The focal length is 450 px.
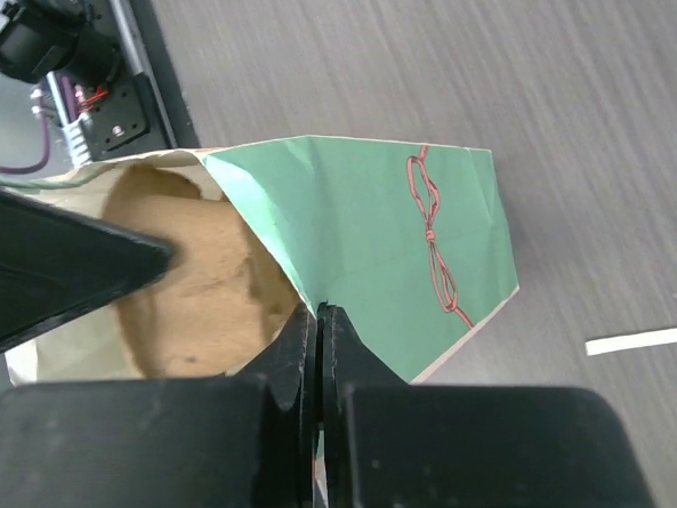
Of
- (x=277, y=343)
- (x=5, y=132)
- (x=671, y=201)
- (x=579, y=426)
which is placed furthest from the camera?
(x=5, y=132)

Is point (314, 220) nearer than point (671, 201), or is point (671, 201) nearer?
point (314, 220)

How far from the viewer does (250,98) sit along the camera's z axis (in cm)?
47.9

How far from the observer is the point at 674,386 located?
1.244ft

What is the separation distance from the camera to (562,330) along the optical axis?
40.2cm

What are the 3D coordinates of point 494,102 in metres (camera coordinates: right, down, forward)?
(0.144, -0.140, 0.415)

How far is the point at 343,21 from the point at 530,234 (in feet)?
0.915

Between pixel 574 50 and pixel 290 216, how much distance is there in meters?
0.383

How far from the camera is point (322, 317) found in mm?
127

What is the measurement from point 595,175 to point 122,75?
0.505 m

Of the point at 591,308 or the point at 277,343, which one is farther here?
the point at 591,308

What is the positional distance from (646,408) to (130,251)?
431 mm

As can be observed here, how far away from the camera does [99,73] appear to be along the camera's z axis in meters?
0.495

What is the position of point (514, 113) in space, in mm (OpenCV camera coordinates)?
(160, -128, 410)

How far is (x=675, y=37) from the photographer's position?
1.236 feet

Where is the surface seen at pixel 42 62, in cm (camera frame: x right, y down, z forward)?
(-28.4, -18.4, 42.3)

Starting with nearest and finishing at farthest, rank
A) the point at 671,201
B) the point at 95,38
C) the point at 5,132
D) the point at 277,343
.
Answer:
the point at 277,343 → the point at 671,201 → the point at 95,38 → the point at 5,132

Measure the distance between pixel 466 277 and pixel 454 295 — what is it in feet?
0.076

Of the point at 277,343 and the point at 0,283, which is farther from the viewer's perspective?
the point at 0,283

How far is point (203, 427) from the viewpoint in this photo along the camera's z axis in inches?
1.28

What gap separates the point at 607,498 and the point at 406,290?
16.4 cm

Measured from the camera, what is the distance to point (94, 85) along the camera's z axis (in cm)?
50.5

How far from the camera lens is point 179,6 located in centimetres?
50.0
